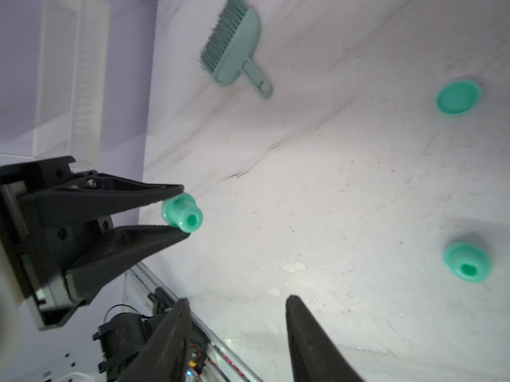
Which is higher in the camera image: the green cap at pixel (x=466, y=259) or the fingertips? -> the green cap at pixel (x=466, y=259)
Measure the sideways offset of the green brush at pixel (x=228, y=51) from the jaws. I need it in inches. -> 0.7 inches to the left
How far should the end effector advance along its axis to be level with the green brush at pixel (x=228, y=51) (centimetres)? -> 36.6 centimetres
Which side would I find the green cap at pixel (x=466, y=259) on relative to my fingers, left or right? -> right
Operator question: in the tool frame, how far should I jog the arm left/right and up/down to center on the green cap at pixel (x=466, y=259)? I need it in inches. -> 6.6 inches to the right and 1.1 inches down
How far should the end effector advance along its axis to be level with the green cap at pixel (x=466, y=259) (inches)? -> 2.3 inches
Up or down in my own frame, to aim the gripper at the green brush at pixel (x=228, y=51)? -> up
